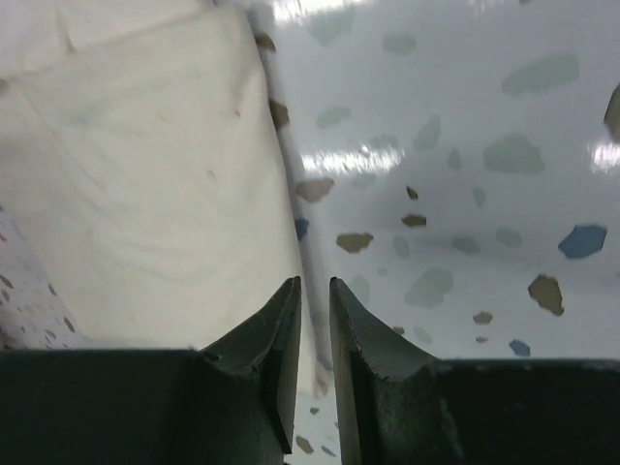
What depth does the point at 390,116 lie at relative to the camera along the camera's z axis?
14.5cm

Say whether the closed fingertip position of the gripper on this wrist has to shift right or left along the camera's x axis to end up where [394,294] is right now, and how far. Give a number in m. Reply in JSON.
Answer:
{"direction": "right", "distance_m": 0.039}

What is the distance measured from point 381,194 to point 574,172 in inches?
2.73

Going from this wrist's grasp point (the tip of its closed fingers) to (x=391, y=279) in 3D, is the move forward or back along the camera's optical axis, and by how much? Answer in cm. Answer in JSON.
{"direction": "forward", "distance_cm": 3.1}

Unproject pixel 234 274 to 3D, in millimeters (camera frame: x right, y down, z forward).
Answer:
(-50, 22, 229)

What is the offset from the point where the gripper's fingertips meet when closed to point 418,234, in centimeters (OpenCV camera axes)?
(4.4, -1.9, 1.4)

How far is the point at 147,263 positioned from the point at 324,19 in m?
0.204

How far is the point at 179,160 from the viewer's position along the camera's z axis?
8.11 inches

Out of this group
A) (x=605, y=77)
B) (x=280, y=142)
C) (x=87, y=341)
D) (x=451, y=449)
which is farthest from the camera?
(x=87, y=341)

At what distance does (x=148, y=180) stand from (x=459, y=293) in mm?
184

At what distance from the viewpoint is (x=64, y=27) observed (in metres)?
0.200

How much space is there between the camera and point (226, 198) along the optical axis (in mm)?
201

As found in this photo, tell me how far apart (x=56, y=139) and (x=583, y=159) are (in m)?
0.293

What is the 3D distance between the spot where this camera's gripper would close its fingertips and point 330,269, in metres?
0.046

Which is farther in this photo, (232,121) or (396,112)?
(232,121)

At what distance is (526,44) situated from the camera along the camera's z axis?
11.6 centimetres

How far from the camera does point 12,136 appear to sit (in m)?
0.273

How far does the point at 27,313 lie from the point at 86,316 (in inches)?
6.36

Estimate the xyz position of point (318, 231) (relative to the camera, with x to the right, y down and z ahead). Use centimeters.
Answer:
(0.0, -0.4, 18.7)

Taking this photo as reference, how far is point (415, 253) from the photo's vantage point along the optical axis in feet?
0.551

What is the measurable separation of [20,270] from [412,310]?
0.403 metres

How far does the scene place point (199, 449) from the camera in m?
0.035

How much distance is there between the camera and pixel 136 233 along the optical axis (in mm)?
258

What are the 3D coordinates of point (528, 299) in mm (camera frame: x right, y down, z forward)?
(86, 25, 154)

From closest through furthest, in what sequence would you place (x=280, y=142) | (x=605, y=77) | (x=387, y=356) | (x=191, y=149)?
(x=387, y=356) < (x=605, y=77) < (x=280, y=142) < (x=191, y=149)

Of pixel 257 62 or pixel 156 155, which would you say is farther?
pixel 156 155

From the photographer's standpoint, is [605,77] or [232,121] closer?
[605,77]
